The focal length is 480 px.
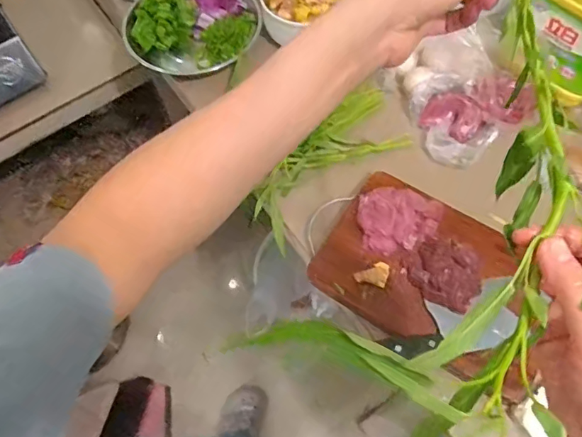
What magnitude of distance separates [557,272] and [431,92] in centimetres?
49.1

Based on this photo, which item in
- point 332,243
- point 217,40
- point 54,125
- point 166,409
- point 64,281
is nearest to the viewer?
point 64,281

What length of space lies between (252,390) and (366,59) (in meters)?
1.169

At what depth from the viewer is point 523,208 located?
284mm

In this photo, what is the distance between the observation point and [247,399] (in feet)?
4.204

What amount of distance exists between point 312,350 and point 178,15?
0.959m

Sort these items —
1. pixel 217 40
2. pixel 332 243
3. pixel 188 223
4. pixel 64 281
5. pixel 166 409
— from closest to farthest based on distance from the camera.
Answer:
pixel 64 281
pixel 188 223
pixel 332 243
pixel 217 40
pixel 166 409

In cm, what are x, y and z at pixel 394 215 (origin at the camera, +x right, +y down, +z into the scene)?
(12.8, -0.4, 59.7)

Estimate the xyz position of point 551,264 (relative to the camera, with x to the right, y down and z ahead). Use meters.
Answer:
(0.136, 0.024, 0.255)

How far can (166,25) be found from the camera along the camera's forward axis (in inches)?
31.02

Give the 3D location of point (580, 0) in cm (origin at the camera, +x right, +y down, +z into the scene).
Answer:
(34.7, -26.1, 57.7)

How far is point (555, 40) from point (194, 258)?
1049 mm

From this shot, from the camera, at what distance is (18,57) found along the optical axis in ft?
3.006

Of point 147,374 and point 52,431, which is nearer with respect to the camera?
point 52,431

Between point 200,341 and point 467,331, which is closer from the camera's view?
point 467,331

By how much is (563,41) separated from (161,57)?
60.1cm

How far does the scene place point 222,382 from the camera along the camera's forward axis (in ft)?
4.727

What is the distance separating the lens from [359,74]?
30.3 centimetres

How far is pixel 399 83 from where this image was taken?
2.391 feet

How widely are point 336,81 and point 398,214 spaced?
0.324 metres

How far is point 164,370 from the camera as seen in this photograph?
143.1 centimetres

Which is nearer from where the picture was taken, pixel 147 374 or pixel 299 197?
pixel 299 197

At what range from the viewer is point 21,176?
1.233 meters
